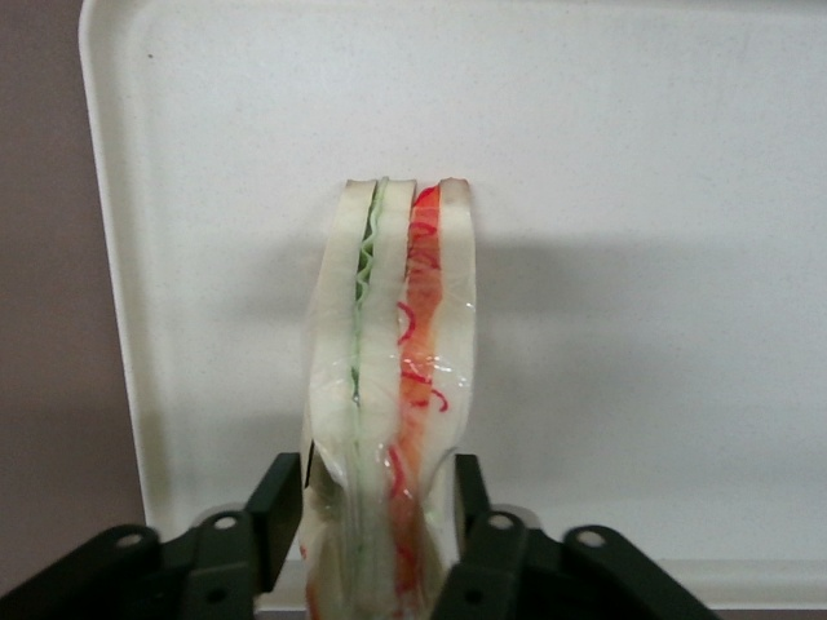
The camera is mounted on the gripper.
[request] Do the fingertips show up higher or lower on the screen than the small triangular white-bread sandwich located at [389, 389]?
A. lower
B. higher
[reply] A.
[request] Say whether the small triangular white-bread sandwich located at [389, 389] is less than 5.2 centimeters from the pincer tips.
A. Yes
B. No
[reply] A.
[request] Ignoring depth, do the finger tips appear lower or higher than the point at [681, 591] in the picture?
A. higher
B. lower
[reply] A.
